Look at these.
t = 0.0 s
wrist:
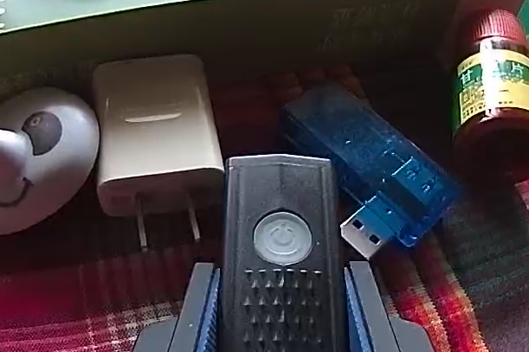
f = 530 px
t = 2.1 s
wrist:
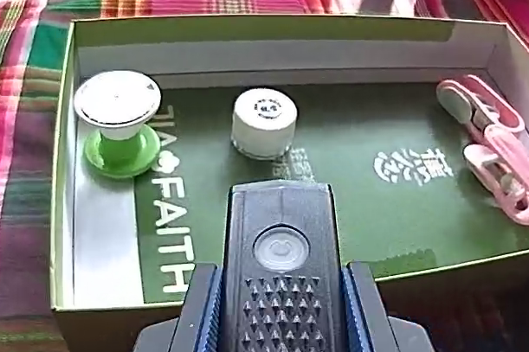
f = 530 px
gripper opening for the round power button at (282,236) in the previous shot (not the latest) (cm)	1.3
